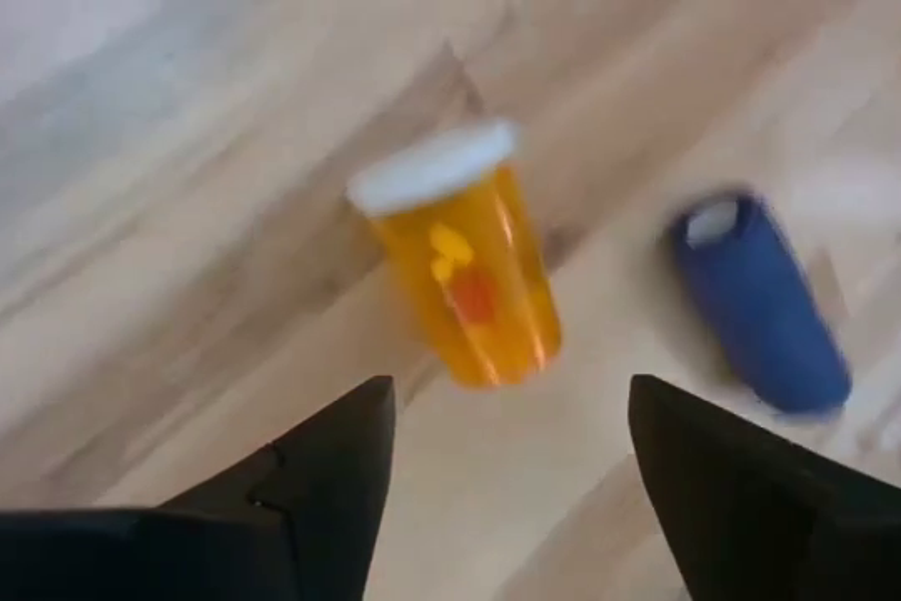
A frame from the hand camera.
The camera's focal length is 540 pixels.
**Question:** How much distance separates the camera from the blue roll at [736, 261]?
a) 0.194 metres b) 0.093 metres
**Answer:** a

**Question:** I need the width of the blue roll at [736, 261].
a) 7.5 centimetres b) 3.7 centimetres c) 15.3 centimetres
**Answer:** b

